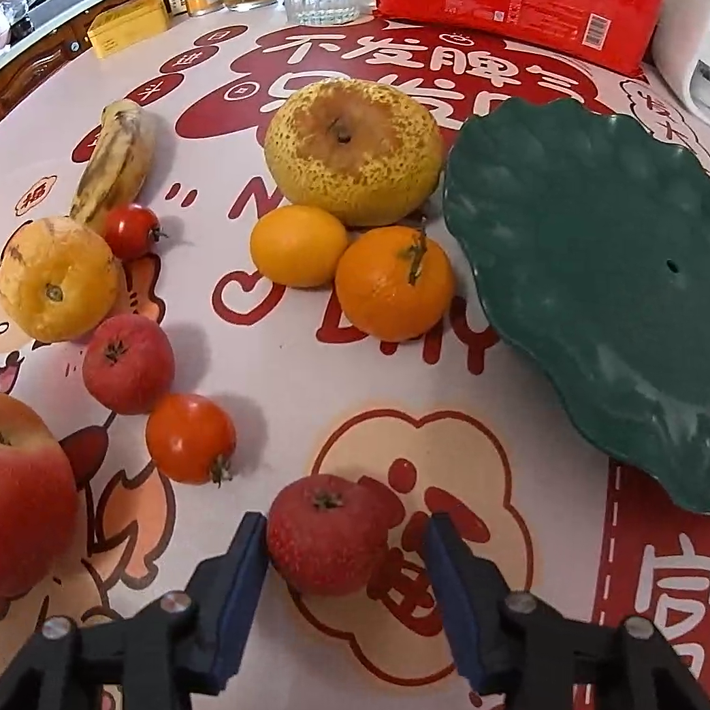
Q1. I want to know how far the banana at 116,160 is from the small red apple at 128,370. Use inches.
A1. ~5.0 inches

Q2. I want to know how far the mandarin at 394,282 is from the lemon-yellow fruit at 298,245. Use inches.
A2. ~1.5 inches

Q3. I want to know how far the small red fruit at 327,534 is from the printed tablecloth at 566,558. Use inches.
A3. ~3.3 inches

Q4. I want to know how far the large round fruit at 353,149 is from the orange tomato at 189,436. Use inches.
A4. ~4.4 inches

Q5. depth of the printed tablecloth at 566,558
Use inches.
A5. ~4.7 inches

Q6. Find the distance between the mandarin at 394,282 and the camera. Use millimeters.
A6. ~121 millimeters

